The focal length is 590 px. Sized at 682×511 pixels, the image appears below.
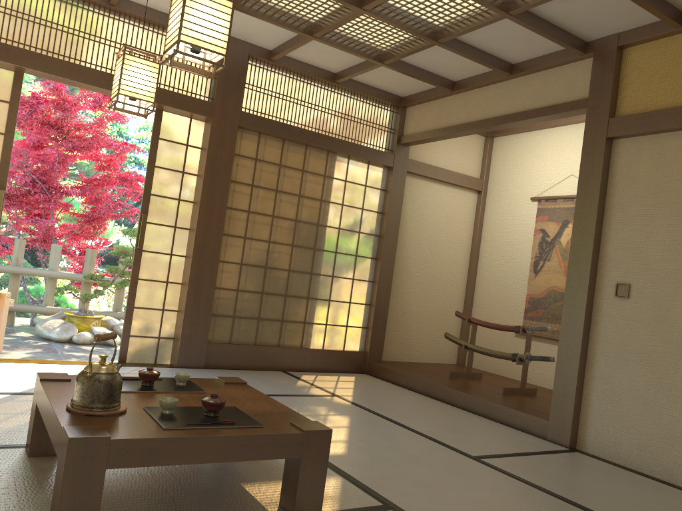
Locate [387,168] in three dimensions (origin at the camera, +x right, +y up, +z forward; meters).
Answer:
(0.51, 0.94, 6.41)

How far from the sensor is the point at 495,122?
17.1 feet

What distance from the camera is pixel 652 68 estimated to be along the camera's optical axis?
4.08 m

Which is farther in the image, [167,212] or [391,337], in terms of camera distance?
[391,337]

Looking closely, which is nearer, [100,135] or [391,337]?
[391,337]

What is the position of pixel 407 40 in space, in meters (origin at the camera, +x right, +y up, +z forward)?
(0.55, 1.78, 4.90)

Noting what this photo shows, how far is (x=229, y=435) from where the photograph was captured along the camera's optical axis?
85.6 inches

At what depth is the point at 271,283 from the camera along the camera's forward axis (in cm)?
572

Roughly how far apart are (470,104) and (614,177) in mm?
1762

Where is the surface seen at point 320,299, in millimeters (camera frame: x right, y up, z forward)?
(-207, -452, 6023)

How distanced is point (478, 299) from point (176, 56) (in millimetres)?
5136

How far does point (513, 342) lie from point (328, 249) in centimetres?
230

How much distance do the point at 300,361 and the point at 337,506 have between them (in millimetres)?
3377

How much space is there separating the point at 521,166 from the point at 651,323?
126 inches

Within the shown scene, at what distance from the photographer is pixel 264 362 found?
5.67 m

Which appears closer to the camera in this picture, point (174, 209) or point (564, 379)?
point (564, 379)

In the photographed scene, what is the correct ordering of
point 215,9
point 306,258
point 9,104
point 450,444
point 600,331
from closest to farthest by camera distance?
point 215,9, point 450,444, point 600,331, point 9,104, point 306,258

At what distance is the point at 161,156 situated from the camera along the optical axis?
17.1 ft

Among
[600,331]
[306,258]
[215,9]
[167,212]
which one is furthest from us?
[306,258]

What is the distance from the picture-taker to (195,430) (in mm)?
2172

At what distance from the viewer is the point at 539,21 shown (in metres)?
4.18

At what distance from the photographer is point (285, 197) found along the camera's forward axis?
577cm

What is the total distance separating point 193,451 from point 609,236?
331 centimetres
